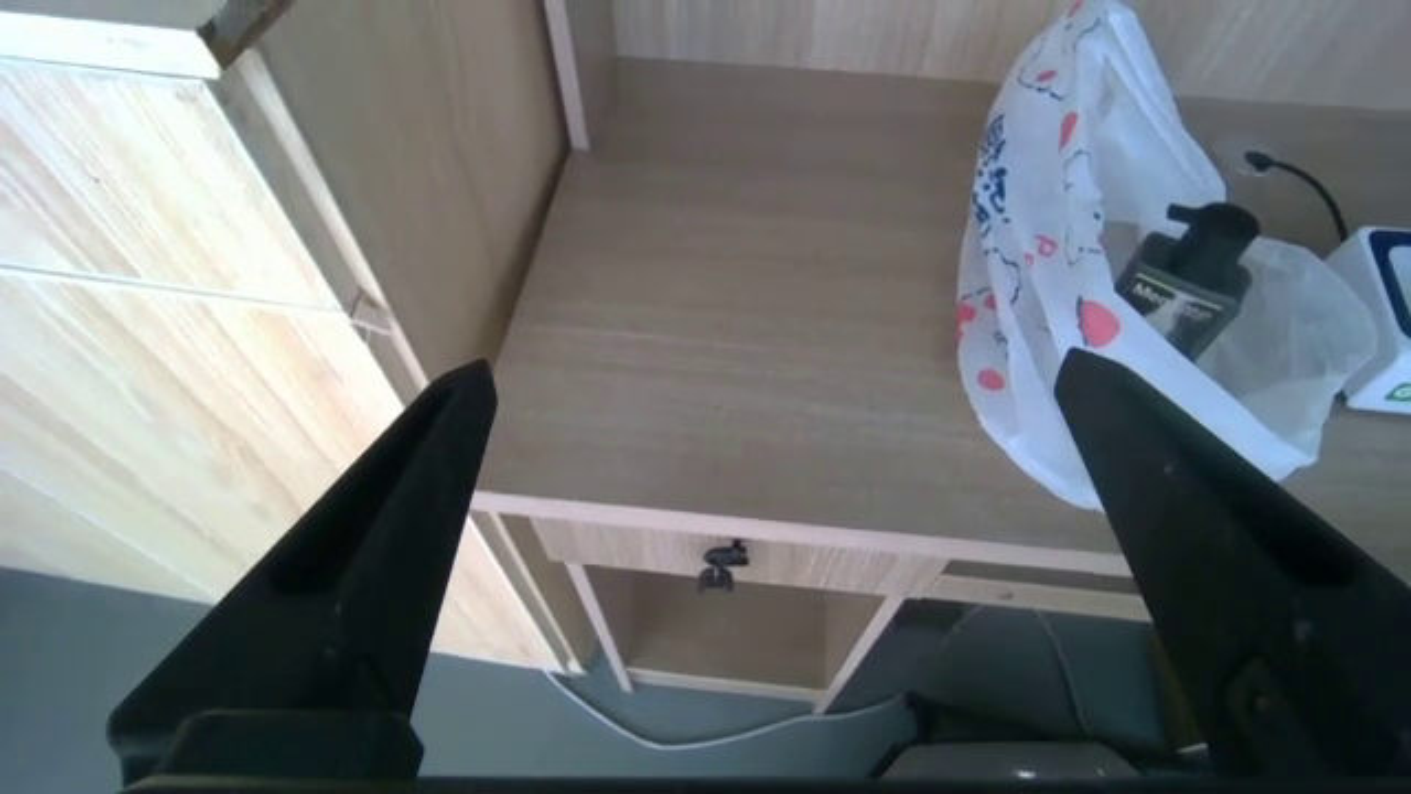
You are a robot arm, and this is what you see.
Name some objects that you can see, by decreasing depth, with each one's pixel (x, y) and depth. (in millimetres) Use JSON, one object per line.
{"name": "white plastic bag", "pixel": [1085, 137], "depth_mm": 423}
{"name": "light wood cabinet", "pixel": [237, 239], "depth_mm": 338}

